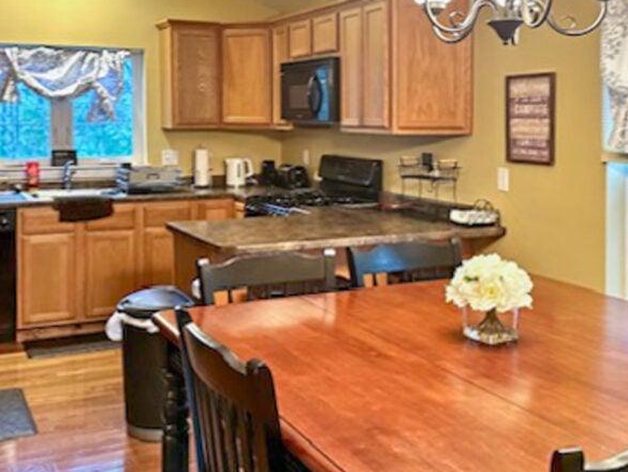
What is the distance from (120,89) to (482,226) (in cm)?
341

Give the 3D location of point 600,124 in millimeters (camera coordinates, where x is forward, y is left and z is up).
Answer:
(3512, -1195, 466)

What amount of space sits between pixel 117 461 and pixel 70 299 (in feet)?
7.38

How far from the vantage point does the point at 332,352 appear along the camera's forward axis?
6.68ft

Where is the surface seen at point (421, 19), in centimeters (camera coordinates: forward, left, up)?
(438, -55, 111)

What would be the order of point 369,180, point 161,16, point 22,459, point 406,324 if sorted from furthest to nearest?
point 161,16
point 369,180
point 22,459
point 406,324

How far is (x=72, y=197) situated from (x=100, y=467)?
249cm

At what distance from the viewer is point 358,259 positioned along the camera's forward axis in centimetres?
293

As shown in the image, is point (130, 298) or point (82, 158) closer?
point (130, 298)

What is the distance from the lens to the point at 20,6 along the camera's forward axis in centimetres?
604

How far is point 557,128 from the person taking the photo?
12.3 ft

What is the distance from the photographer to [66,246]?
5565 mm

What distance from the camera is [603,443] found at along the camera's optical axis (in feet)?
4.66

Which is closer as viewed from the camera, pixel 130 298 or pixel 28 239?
pixel 130 298

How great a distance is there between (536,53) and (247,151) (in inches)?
131

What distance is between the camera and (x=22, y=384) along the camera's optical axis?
15.4ft

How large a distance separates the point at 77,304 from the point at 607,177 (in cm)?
354

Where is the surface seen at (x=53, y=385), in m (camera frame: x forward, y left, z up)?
(4.66, 1.39, -0.80)

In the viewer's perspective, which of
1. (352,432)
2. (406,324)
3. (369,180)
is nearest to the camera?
(352,432)

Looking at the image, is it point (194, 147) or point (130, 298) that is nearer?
point (130, 298)

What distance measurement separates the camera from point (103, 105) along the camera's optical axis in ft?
21.2

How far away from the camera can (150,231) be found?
5.81 m

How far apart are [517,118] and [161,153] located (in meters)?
3.30
